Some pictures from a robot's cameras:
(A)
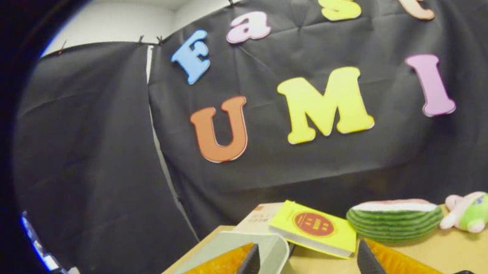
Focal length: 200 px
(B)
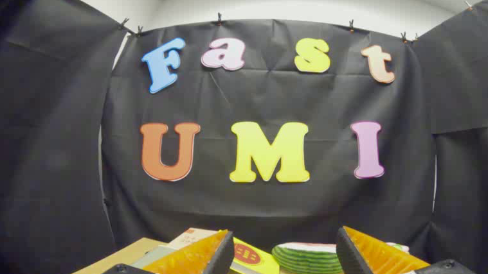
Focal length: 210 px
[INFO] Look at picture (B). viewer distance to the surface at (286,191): 86 cm
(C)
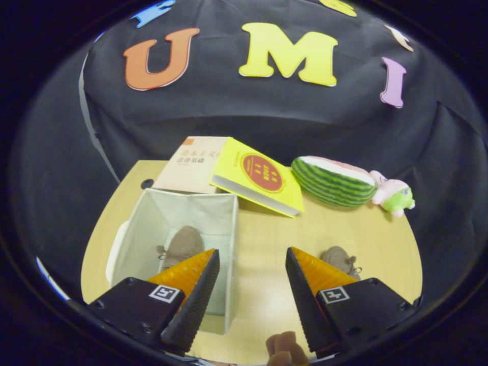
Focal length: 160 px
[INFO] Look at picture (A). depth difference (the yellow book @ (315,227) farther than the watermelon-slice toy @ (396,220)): 14 cm
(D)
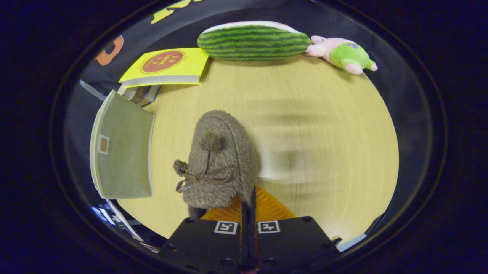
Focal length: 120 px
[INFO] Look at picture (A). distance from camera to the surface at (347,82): 69 cm
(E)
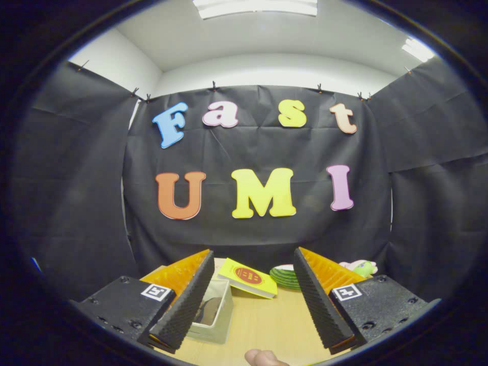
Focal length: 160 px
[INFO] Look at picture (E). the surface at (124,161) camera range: 96 cm
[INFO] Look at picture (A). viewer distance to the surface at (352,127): 68 cm
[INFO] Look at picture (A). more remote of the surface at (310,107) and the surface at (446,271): The surface at (310,107)
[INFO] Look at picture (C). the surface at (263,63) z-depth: 41 cm
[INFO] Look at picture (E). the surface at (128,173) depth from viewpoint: 95 cm
